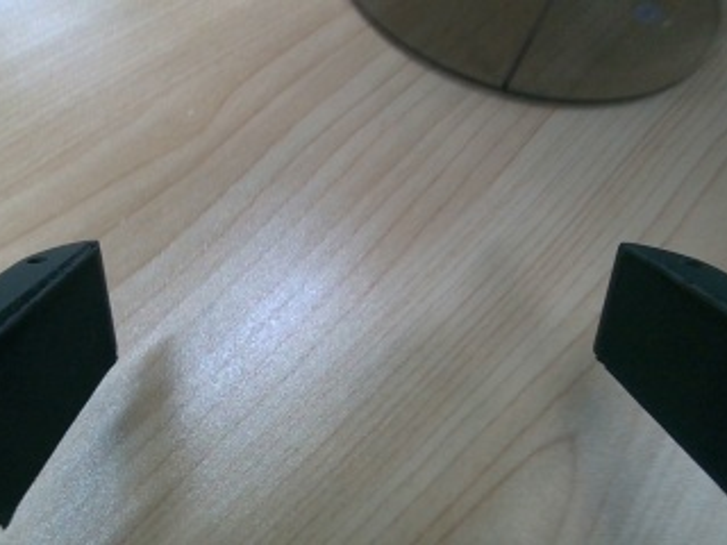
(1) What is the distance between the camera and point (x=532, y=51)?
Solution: About 14.2 centimeters.
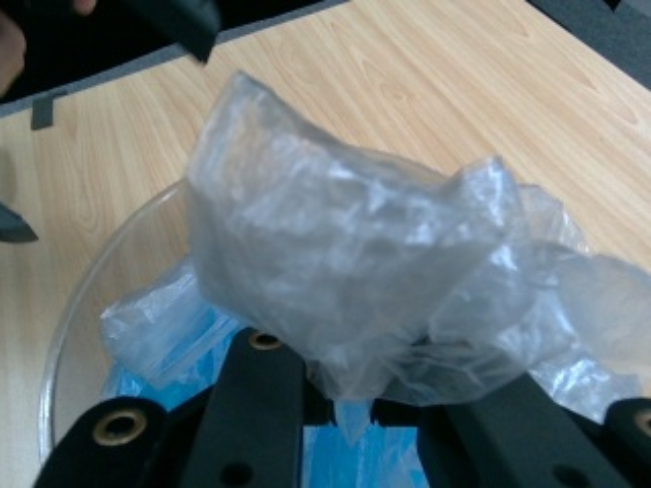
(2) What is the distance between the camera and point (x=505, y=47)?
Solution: About 46.3 centimeters.
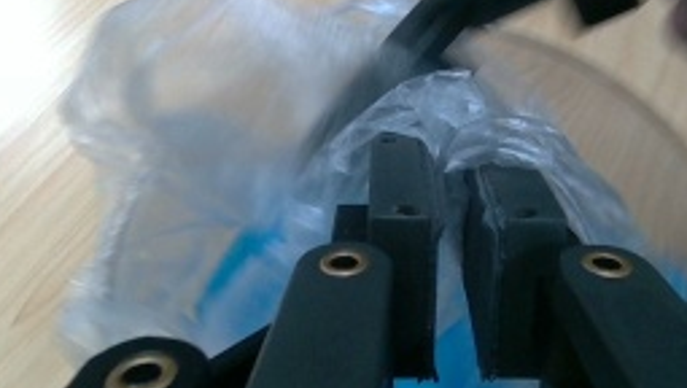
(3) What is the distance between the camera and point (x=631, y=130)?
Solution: About 34.7 centimeters.
